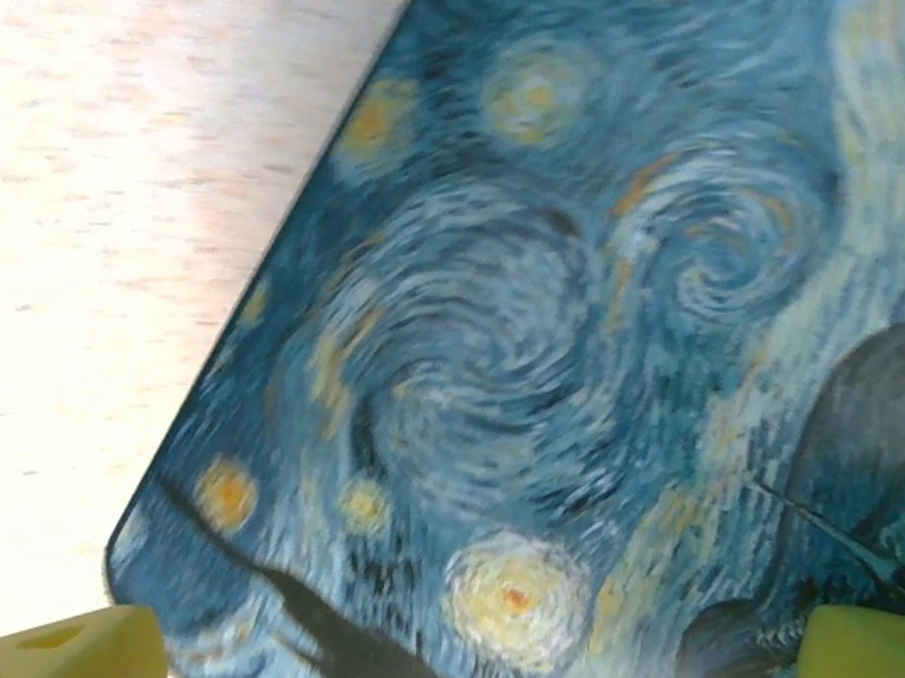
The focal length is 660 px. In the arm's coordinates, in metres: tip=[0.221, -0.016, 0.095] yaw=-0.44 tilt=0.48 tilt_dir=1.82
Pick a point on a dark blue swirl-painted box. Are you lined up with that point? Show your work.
Dark blue swirl-painted box: pixel (604, 403)
Spot straight below the gripper: (581, 493)
Gap right in the picture ~ 0.015 m
Gap up in the picture ~ 0.031 m
Picture right, in the arm's axes = (cos(yaw), sin(yaw)) = (cos(-0.44), sin(-0.44)) = (0.905, -0.426)
Picture up, in the arm's axes = (-sin(yaw), cos(yaw)) = (0.426, 0.905)
Move = gap right * picture right + gap up * picture up = 0.015 * (0.905, -0.426) + 0.031 * (0.426, 0.905) = (0.027, 0.022) m
New position = tip + move = (0.221, -0.016) + (0.027, 0.022) = (0.248, 0.006) m
Distance to move = sqrt(0.027**2 + 0.022**2) = 0.035 m
Lined up (within 0.02 m)? 0.035 >= 0.02, so no
